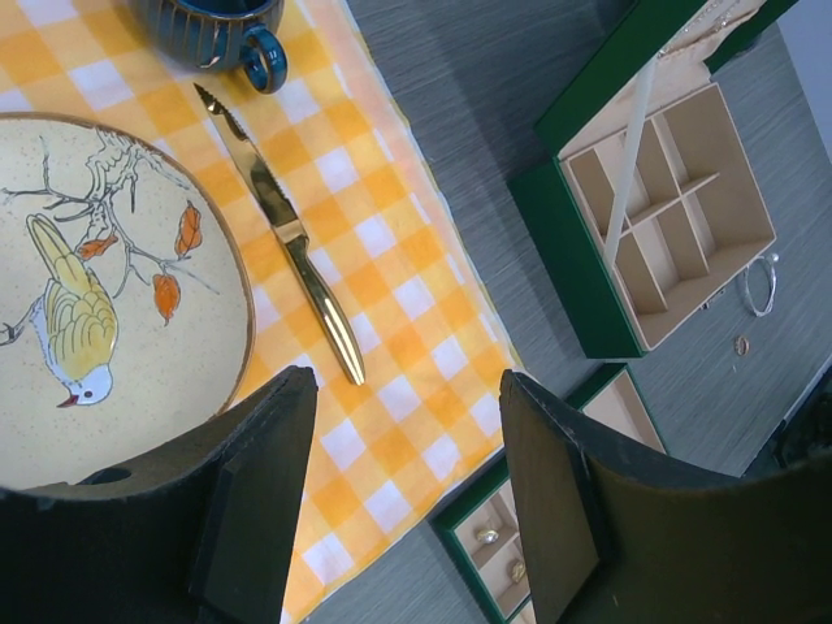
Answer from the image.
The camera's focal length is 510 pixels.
Is the plate near (128,311) at a distance of at most 4 in from the gripper's fingertips, in a straight line? (yes/no)
=> No.
Relative to the plate near (128,311), is the green jewelry box near (607,397) on the left or the right in the image?
=> Right.
Does moving the plate near (128,311) to where the green jewelry box near (607,397) is mean moving it farther from the camera or closer to the camera?
=> Farther.
